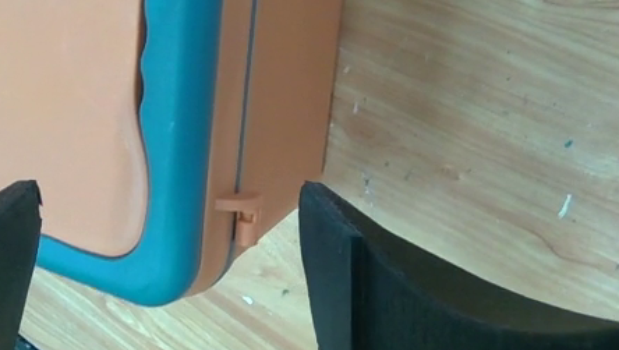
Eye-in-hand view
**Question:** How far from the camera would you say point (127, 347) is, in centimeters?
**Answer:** It's roughly 40.9 centimeters from the lens.

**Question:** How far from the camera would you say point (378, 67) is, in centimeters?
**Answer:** It's roughly 31.6 centimeters from the lens.

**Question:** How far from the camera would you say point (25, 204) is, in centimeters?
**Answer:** It's roughly 12.8 centimeters from the lens.

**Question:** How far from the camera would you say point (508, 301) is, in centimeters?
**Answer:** It's roughly 8.6 centimeters from the lens.

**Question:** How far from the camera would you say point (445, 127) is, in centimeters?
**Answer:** It's roughly 31.2 centimeters from the lens.

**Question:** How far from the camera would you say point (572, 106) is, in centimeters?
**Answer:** It's roughly 29.3 centimeters from the lens.

